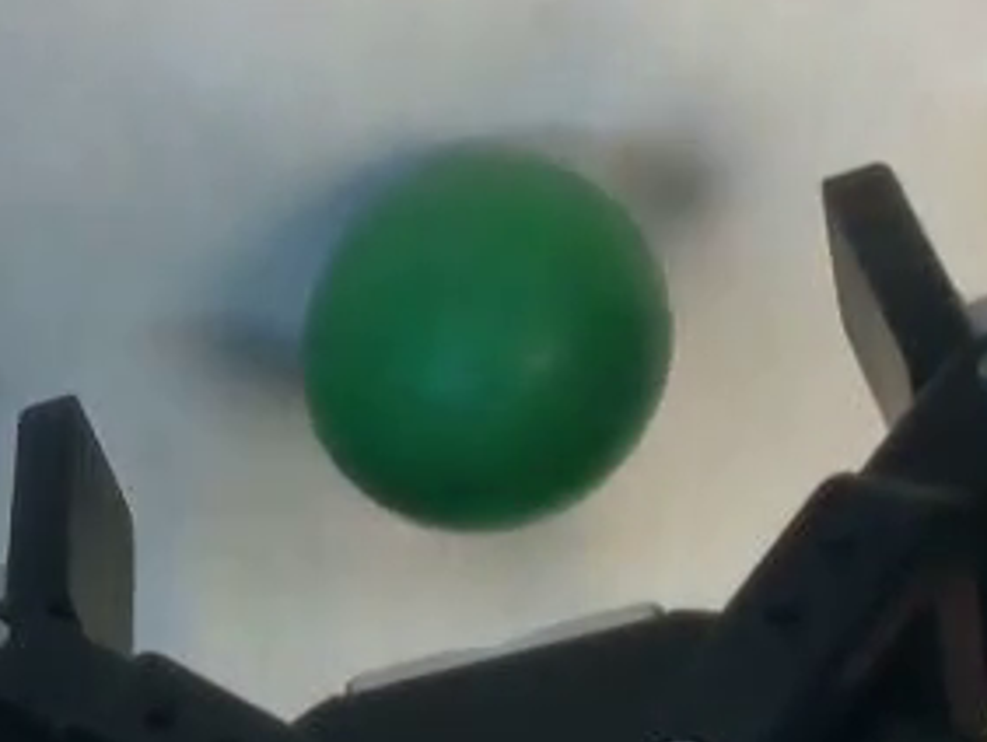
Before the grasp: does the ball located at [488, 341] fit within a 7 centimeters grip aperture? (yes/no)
Yes
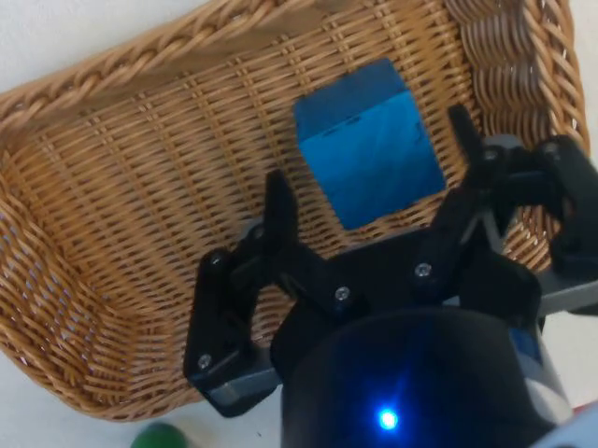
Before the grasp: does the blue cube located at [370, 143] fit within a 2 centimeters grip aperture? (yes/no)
No
